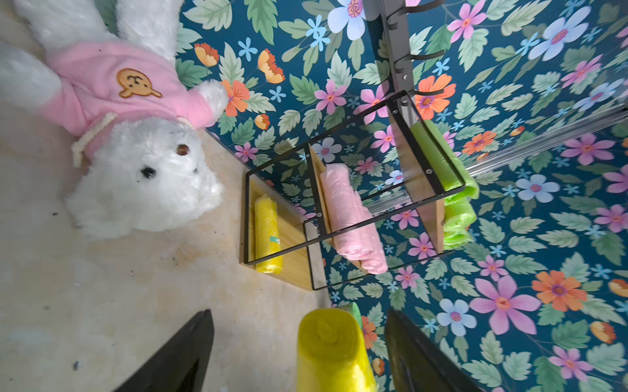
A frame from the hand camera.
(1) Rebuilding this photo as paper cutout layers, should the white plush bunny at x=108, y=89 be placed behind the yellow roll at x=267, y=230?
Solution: no
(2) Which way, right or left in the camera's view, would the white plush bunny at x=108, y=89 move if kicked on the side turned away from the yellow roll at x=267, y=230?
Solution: right
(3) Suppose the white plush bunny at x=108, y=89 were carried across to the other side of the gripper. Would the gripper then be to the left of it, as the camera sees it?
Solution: yes
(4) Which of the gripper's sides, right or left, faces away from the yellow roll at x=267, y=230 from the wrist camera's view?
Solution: right
